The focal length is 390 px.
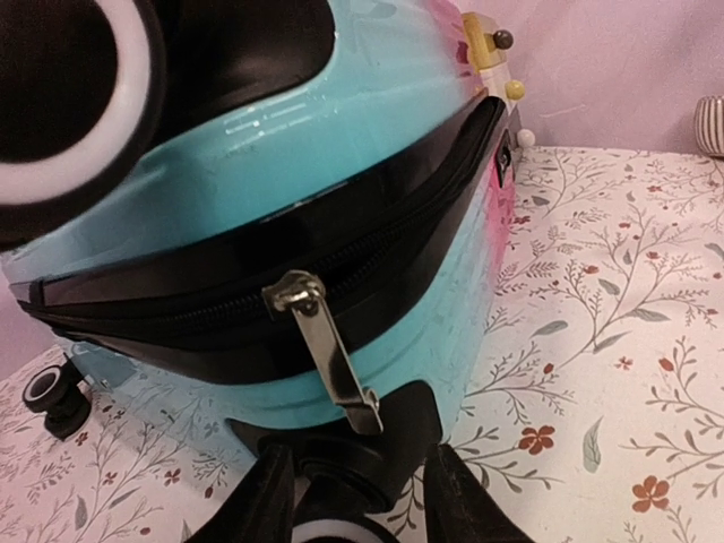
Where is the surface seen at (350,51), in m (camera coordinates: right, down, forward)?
(-0.002, -0.061, 0.098)

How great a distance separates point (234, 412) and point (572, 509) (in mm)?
143

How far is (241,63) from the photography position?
0.079 m

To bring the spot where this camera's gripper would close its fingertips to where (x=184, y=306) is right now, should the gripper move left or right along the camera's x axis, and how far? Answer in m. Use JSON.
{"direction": "left", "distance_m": 0.048}

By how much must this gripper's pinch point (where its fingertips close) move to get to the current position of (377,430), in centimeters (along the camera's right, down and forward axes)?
(0.5, 0.0, 2.0)

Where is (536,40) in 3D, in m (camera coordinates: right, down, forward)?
(0.294, -0.374, 0.516)

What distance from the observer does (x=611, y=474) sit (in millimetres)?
127

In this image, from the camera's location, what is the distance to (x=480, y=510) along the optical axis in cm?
6.1

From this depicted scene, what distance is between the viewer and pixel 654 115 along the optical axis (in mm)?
423

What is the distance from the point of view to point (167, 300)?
0.335 feet

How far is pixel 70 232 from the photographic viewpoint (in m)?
0.113

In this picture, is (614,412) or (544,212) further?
(544,212)

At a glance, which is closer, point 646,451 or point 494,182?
point 646,451

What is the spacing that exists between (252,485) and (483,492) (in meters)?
0.048

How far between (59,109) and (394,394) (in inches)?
4.80

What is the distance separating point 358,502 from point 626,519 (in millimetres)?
111

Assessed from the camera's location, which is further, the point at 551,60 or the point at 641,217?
the point at 551,60

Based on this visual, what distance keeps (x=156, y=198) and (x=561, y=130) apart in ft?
2.168

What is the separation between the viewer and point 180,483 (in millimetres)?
195

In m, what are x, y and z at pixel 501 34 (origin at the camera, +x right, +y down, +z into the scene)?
(0.188, -0.305, 0.421)

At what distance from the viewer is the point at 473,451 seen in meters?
0.167

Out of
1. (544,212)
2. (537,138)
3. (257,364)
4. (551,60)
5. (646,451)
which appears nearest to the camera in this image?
(257,364)

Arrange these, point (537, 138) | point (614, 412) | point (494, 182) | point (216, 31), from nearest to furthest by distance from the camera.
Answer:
point (216, 31) < point (614, 412) < point (494, 182) < point (537, 138)

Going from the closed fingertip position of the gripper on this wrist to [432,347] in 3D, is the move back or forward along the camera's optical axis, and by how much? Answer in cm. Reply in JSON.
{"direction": "forward", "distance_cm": 4.9}

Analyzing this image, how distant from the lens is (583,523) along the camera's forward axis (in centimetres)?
11.4

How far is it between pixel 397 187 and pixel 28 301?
23.8 cm

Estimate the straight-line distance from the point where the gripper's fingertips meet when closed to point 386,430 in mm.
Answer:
39
